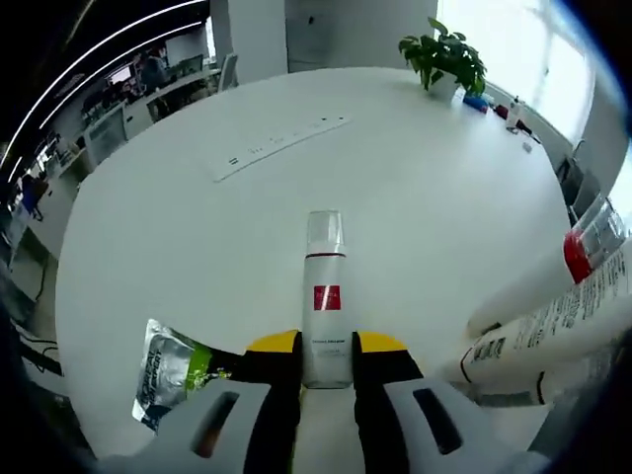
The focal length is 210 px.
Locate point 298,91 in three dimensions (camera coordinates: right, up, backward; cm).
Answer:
(-6.3, 42.8, -50.7)

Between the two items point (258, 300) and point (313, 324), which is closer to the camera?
point (313, 324)

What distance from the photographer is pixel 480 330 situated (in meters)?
0.142

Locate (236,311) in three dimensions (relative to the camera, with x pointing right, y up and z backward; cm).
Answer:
(-7.1, -6.4, -16.0)

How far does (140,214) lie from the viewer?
22.8 centimetres

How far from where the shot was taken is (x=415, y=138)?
0.337 meters

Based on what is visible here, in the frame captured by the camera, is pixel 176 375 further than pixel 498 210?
No

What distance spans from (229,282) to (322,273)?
0.104 m

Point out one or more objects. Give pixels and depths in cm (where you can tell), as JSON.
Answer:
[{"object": "red collar", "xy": [576, 259]}, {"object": "larger white printed bottle", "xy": [553, 331]}, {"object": "round white table", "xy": [415, 188], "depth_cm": 25.1}, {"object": "white strip", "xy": [281, 148], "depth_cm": 30.1}, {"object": "slim white bottle", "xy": [326, 296], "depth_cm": 11.0}, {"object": "potted plant", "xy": [444, 59]}]

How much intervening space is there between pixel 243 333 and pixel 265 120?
0.388m

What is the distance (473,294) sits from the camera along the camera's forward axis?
0.165 metres

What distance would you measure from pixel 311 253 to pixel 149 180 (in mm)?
359

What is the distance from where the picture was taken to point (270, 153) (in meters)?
0.293

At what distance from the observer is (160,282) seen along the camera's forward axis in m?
0.170

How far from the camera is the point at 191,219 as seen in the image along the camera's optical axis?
0.719ft

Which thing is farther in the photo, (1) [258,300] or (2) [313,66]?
(2) [313,66]

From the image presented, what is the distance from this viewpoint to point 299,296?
0.170m

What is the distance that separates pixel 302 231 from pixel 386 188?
12.2 cm
